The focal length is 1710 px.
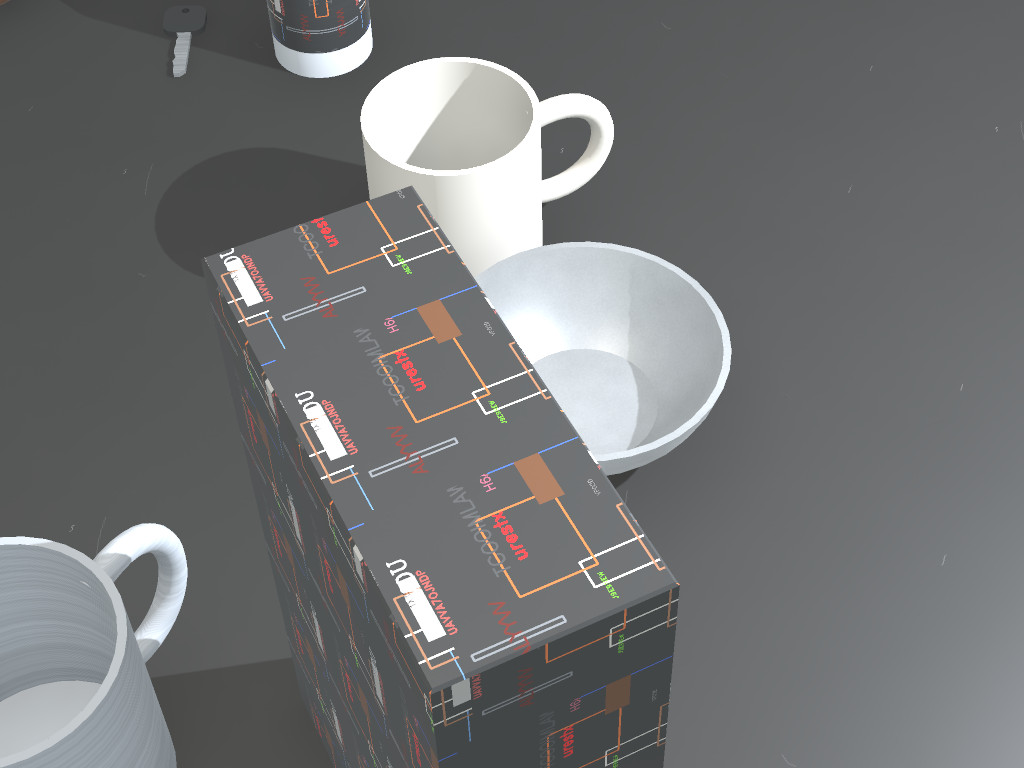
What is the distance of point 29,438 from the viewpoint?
0.69 metres

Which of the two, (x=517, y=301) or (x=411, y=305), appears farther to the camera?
(x=517, y=301)

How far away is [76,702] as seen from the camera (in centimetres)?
60.9

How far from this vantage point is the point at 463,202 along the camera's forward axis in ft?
2.25

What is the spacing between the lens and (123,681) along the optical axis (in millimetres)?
524

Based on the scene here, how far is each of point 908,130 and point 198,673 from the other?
415 millimetres

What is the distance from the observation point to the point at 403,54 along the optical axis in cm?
84.6

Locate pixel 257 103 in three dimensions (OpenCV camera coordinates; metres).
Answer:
(-0.122, -0.135, 0.824)

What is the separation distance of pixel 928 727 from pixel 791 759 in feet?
0.17

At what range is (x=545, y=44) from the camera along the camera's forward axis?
0.85 meters

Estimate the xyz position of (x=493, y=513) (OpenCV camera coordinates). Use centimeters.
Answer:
(-0.4, 2.9, 38.6)

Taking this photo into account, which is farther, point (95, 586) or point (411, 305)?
point (95, 586)

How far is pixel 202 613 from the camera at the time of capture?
0.64m

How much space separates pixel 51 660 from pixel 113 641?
0.129 ft

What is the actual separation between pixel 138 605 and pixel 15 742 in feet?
0.22

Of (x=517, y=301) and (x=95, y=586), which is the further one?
(x=517, y=301)

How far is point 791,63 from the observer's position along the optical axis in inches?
32.84

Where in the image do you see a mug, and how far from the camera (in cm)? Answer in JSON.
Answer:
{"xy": [77, 652], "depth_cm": 59.9}
